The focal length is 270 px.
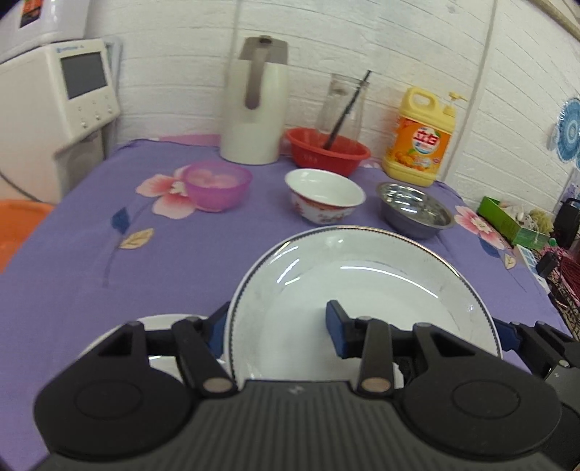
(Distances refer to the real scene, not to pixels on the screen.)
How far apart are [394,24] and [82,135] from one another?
74.0 centimetres

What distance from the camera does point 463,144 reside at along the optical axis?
2.214ft

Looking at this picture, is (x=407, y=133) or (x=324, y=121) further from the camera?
(x=407, y=133)

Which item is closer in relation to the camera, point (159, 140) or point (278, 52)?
point (278, 52)

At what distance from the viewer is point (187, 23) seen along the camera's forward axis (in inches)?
16.72

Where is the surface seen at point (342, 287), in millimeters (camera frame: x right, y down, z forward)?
(27, 30, 169)

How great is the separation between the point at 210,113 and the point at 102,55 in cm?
33.3

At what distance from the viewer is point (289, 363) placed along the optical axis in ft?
0.43

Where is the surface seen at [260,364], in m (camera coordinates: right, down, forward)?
(-0.019, 0.061, 0.123)

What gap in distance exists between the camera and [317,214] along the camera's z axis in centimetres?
35.0

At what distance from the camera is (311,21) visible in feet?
1.52

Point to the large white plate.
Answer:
[363, 290]

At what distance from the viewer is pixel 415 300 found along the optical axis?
17.3cm

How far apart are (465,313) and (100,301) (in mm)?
310

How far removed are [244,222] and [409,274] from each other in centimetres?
23.2

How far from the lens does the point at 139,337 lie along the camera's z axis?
76 mm

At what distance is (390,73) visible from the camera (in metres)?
0.55

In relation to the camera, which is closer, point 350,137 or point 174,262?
point 174,262
